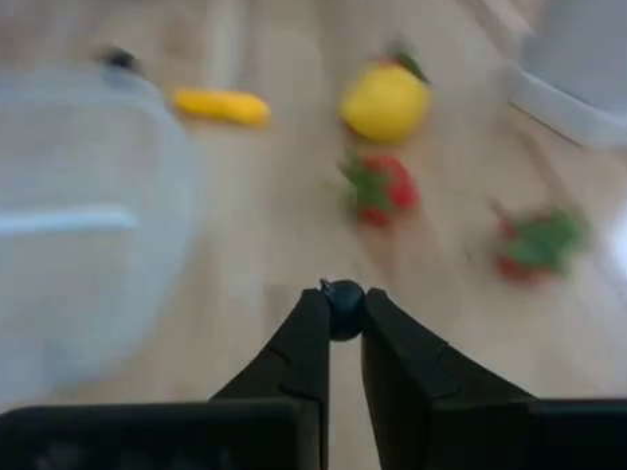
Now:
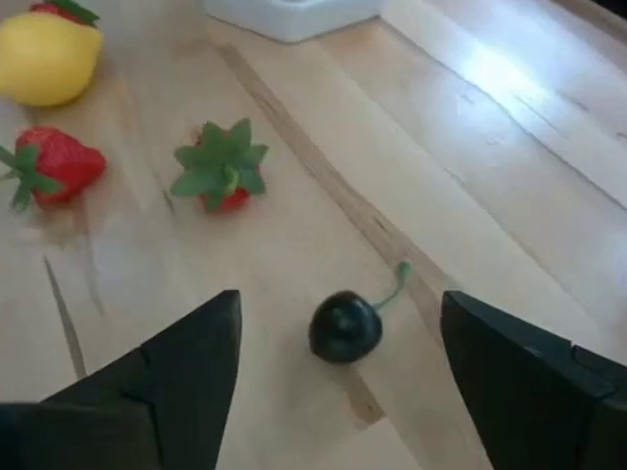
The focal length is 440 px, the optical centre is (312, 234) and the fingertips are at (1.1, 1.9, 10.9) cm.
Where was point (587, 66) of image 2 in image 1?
out of view
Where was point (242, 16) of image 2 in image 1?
[548, 113]
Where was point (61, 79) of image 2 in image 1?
[399, 123]
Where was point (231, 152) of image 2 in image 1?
[560, 235]
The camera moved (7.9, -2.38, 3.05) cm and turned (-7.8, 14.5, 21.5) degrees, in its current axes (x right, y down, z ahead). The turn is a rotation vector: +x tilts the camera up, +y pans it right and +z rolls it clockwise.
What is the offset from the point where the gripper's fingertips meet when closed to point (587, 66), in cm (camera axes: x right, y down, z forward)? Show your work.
Match in image 1: out of view, so can't triangulate
Estimated depth ≈ 25.4 cm
Right of the camera ≈ 16.1 cm
Down from the camera ≈ -9.8 cm
Offset = (right, down, depth) - fingertips = (16.1, -9.8, 25.4) - (1.1, 1.9, 10.9) = (15.0, -11.7, 14.5) cm
Between the fingers? no
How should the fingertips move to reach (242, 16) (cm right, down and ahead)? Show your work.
Match in image 1: (548, 113)
Lens distortion: small
Without the rotation = (548, 113) rotated by (7.8, -14.5, -21.5) degrees = (363, 2)
Shift in x = 363 - 242 = 121 px
Pixels from centre = 363 - 312 = 51 px
Depth = (focal length · move right - pixels from centre · move ahead) / shift = (440 · 7.9 - 51 · 3.05) / 121 = (3476 - 155.55) / 121 = 3320.45 / 121 = 27.4 cm
Right of the camera = (x - centre x) · depth / focal length = (242 - 312) · 27.4 / 440 = -4.4 cm
Down from the camera = (y - centre y) · depth / focal length = (16 - 234) · 27.4 / 440 = -13.6 cm
Offset = (right, down, depth) - fingertips = (-4.4, -13.6, 27.4) - (1.1, 1.9, 10.9) = (-5.5, -15.5, 16.5) cm
Between the fingers? no
